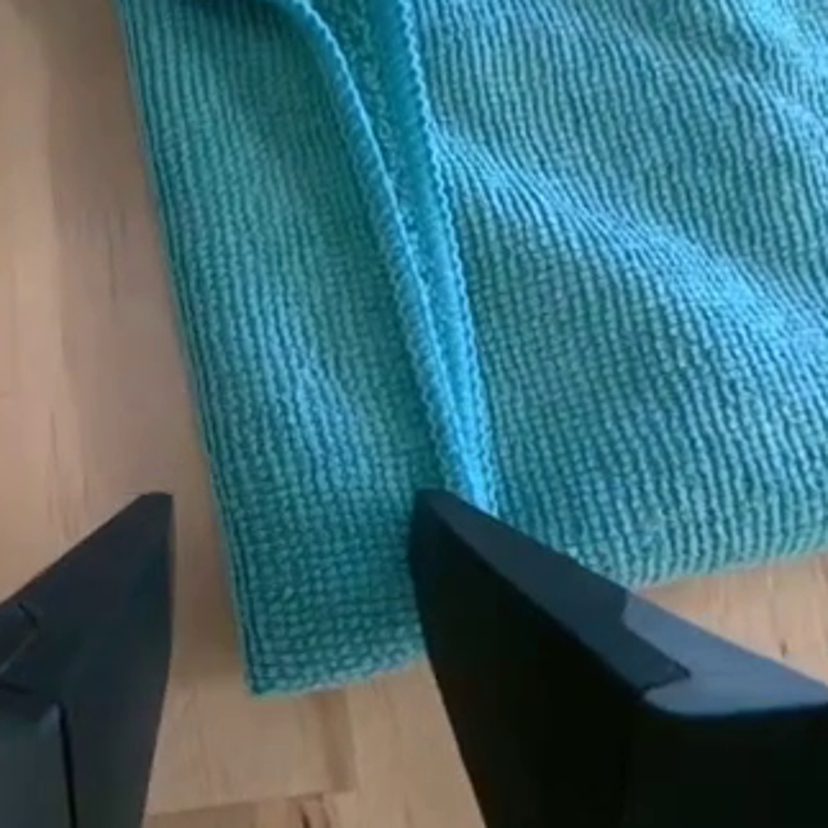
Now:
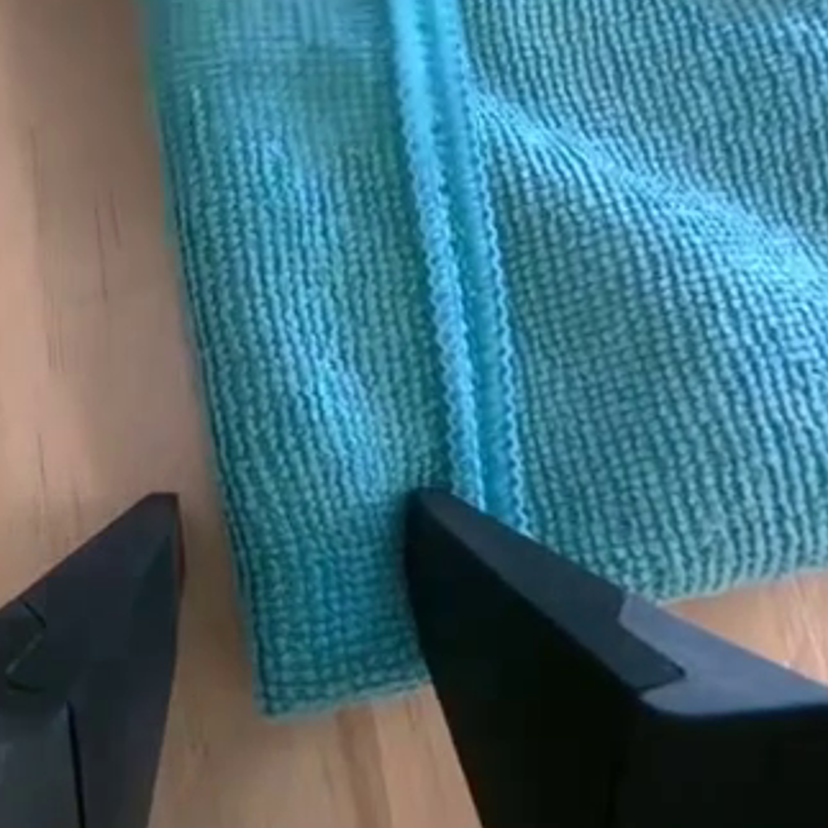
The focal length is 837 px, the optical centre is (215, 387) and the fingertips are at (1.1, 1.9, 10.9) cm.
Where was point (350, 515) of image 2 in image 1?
[323, 512]
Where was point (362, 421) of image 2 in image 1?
[342, 422]
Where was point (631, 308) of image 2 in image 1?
[581, 337]
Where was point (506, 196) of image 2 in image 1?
[470, 235]
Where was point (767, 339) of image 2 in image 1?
[702, 361]
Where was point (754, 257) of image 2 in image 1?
[697, 285]
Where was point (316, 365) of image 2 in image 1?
[296, 374]
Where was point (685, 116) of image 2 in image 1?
[636, 157]
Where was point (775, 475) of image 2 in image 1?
[707, 482]
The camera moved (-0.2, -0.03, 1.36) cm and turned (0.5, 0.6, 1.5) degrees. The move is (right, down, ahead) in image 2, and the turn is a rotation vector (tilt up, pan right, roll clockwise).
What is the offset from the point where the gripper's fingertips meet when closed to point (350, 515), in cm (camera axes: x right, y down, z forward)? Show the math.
Same point in image 1: (323, 512)
Lens distortion: small
Without the rotation = (323, 512) rotated by (-0.5, -0.6, -1.5) degrees = (318, 517)
Disparity in x = 318 − 350 = -32 px
Pixels from centre = 318 − 215 = 103 px
Depth = (focal length × move right − pixels from centre × move ahead) / disparity = (837 × (-0.2) − 103 × 1.36) / (-32) = (-167.4 − 140.08) / (-32) = -307.48 / (-32) = 9.6 cm
Right of the camera = (x − centre x) × depth / focal length = (350 − 215) × 9.6 / 837 = 1.5 cm
Down from the camera = (y − centre y) × depth / focal length = (515 − 387) × 9.6 / 837 = 1.5 cm
Offset = (right, down, depth) − fingertips = (1.5, 1.5, 9.6) − (1.1, 1.9, 10.9) = (0.4, -0.4, -1.3) cm
Would the fingertips close on that exact spot? yes
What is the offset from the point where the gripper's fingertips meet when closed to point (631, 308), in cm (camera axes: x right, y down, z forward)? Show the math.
Same point in image 1: (581, 337)
Lens distortion: small
Without the rotation = (581, 337) rotated by (-0.5, -0.6, -1.5) degrees = (569, 335)
Disparity in x = 569 − 631 = -62 px
Pixels from centre = 569 − 215 = 354 px
Depth = (focal length × move right − pixels from centre × move ahead) / disparity = (837 × (-0.2) − 354 × 1.36) / (-62) = (-167.4 − 481.44) / (-62) = -648.84 / (-62) = 10.5 cm
Right of the camera = (x − centre x) × depth / focal length = (631 − 215) × 10.5 / 837 = 5.2 cm
Down from the camera = (y − centre y) × depth / focal length = (308 − 387) × 10.5 / 837 = -1.0 cm
Offset = (right, down, depth) − fingertips = (5.2, -1.0, 10.5) − (1.1, 1.9, 10.9) = (4.1, -2.9, -0.4) cm
Would the fingertips close on that exact spot? no
